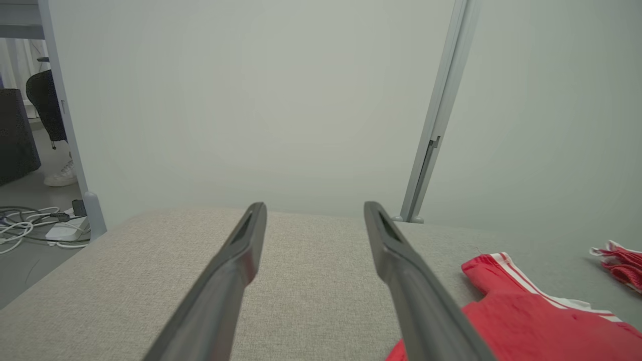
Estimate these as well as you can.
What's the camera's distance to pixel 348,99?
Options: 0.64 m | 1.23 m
0.64 m
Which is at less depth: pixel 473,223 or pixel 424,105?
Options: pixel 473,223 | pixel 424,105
pixel 424,105
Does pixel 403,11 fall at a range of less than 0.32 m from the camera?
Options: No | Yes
No
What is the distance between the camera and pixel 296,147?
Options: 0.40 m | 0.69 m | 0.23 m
0.69 m
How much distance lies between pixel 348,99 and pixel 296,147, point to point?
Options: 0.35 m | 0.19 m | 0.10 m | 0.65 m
0.19 m
